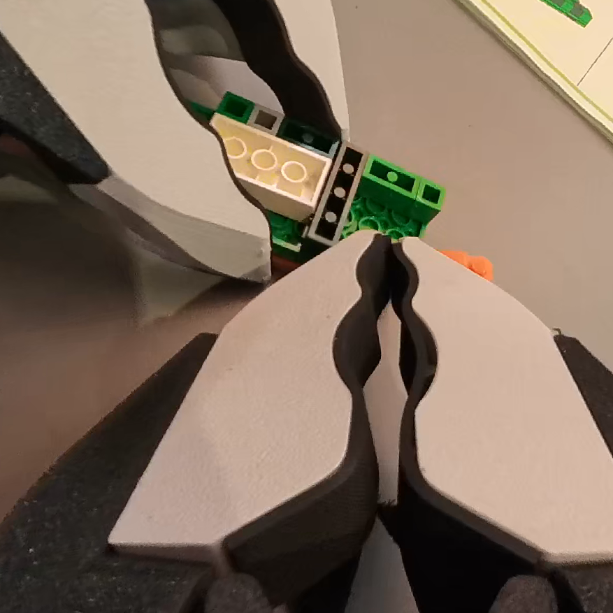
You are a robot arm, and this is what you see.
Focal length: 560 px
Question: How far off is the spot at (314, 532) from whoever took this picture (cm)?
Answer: Approximately 7.0 centimeters.

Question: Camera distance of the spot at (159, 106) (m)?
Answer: It's roughly 0.111 meters from the lens.

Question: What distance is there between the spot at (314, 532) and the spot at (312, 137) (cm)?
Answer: The distance is about 11.0 centimeters.

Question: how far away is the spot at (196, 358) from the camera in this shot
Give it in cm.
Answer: 9.3 centimeters, roughly.

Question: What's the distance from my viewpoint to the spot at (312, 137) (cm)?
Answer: Estimated at 15.2 centimeters.

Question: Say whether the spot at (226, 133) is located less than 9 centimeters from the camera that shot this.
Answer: no

